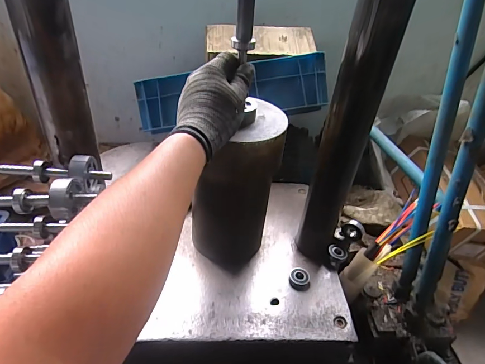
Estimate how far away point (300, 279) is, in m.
0.570
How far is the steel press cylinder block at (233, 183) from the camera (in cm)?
55.8
